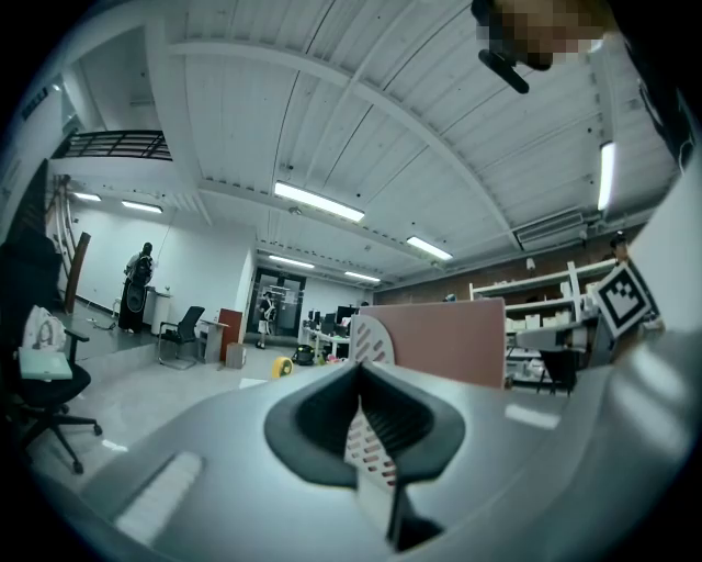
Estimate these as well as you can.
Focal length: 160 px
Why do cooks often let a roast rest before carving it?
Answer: Resting helps the meat hold on to its juices when it is cut.
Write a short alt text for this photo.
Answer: A fisheye view past a gripper into a large indoor workspace with office chairs, shelves and long ceiling lights.
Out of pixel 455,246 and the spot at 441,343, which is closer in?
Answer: spot at 441,343
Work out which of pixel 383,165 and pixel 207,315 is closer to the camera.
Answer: pixel 383,165
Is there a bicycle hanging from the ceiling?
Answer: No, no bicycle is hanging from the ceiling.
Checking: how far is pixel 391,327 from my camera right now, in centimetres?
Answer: 26
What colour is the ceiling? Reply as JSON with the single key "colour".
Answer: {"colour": "white"}
